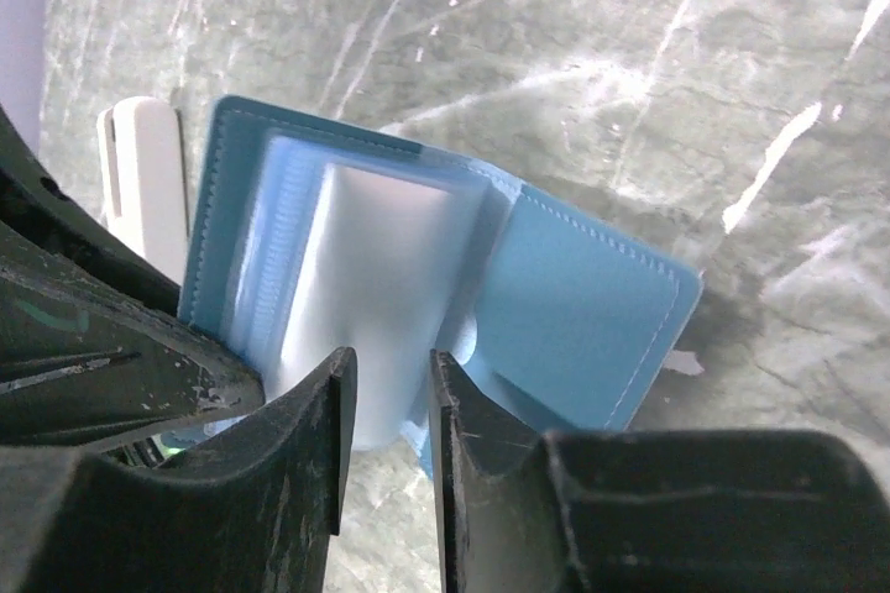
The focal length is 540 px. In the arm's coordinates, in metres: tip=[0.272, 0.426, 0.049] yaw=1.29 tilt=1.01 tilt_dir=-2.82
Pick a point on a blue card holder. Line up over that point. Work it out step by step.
Blue card holder: pixel (571, 302)
Where the gripper would land: (409, 357)
Gap right in the picture ≈ 0.046 m
Gap up in the picture ≈ 0.018 m
Picture right, in the arm's axes = (cos(yaw), sin(yaw)) = (cos(1.29), sin(1.29)) = (0.277, 0.961)
Picture up, in the arm's axes = (-sin(yaw), cos(yaw)) = (-0.961, 0.277)
Move = gap right × picture right + gap up × picture up = 0.046 × (0.277, 0.961) + 0.018 × (-0.961, 0.277) = (-0.005, 0.049) m
Target = tip + move = (0.272, 0.426) + (-0.005, 0.049) = (0.267, 0.475) m
Length of the move = √((-0.005)² + 0.049²) = 0.049 m
Lined up before moving (within 0.02 m)? 0.049 ≥ 0.02, so no
